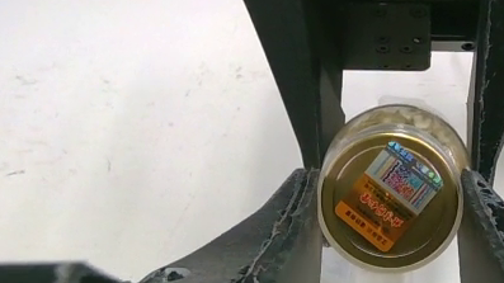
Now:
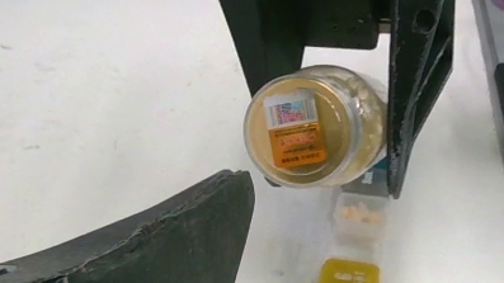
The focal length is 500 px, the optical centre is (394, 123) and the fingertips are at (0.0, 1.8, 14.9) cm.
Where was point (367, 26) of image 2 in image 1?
[423, 45]
